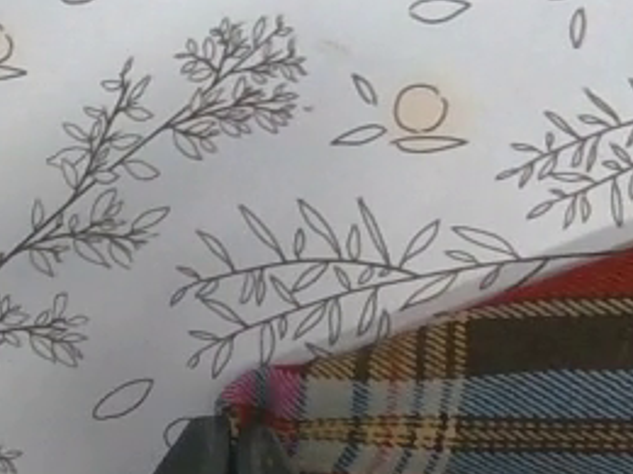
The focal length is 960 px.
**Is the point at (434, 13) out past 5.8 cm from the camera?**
yes

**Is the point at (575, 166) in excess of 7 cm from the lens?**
yes

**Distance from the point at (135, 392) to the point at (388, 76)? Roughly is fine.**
6 cm

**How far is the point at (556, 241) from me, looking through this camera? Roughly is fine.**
15 cm

